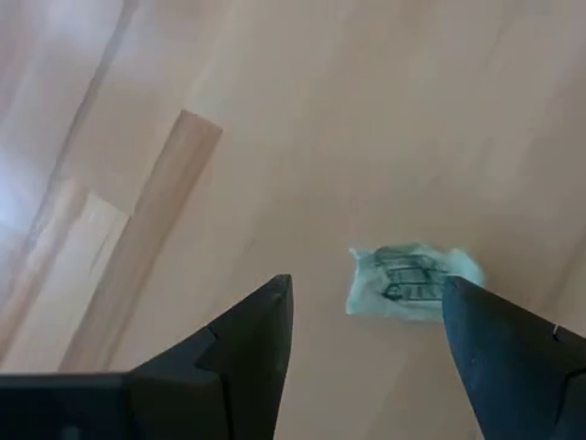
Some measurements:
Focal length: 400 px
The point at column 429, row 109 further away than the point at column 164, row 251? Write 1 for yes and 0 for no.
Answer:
0
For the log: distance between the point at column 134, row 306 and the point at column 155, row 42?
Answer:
About 11.6cm.
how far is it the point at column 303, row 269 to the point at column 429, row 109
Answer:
Just about 7.7cm.
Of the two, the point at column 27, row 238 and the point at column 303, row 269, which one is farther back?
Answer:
It would be the point at column 27, row 238.
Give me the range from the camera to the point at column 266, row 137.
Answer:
About 16.2cm from the camera.
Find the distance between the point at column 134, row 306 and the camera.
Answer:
I'd estimate 18.0cm.
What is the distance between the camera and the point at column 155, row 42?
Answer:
It's 18.0cm away.
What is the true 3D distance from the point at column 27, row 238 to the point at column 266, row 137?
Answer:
That's roughly 12.7cm.
